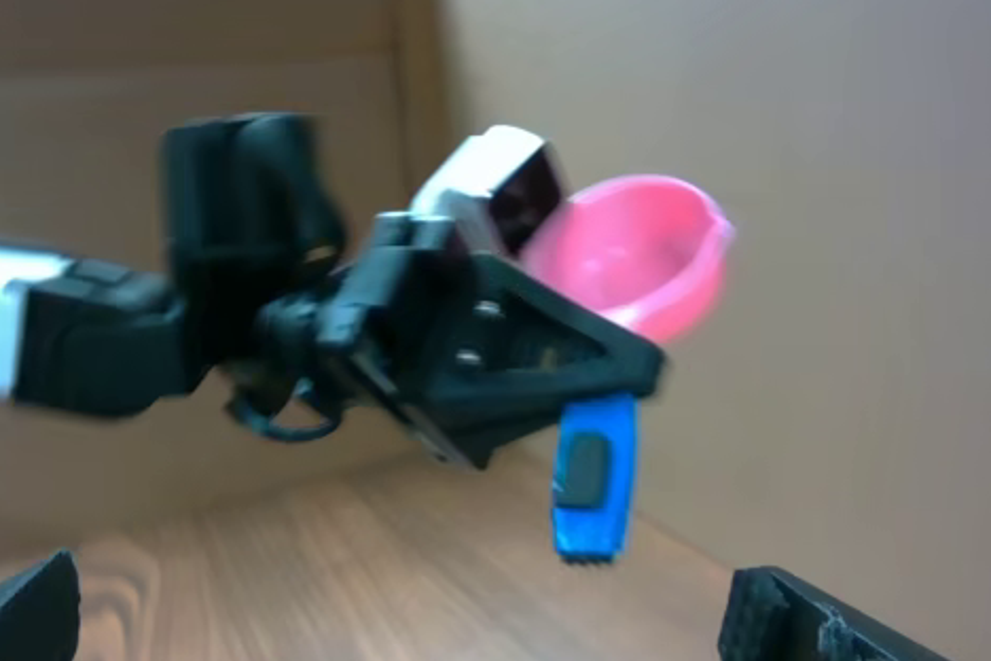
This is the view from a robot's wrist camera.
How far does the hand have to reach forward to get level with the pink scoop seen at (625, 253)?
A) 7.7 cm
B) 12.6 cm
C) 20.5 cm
C
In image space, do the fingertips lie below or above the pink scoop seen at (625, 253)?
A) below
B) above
A
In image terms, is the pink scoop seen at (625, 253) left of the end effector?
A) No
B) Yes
A
